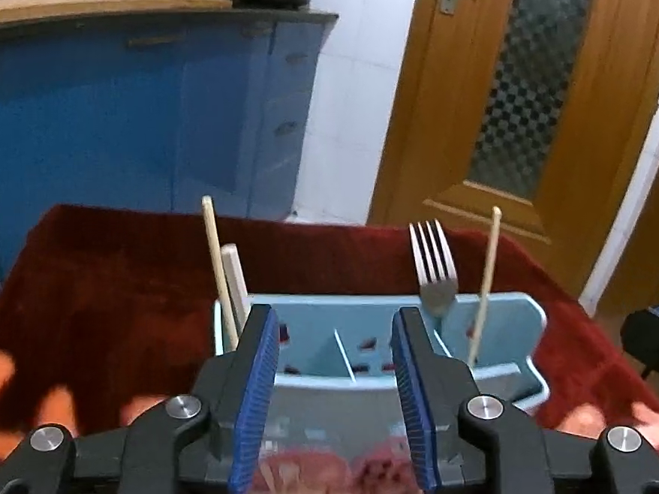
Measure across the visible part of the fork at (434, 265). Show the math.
Actual size ≈ 5.8 cm
Endpoints: (427, 221), (443, 318)
Apparent size = √((443 - 427)² + (318 - 221)²) = 98 px
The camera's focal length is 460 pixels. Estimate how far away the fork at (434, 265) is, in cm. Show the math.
Distance from the camera = focal length × actual size / apparent size = 460 × 5.8 / 98 = 27.2 cm
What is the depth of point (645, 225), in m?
1.209
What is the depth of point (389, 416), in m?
0.199
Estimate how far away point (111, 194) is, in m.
0.798
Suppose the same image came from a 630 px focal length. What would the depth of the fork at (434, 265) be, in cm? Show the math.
Distance from the camera = focal length × actual size / apparent size = 630 × 5.8 / 98 = 37.3 cm
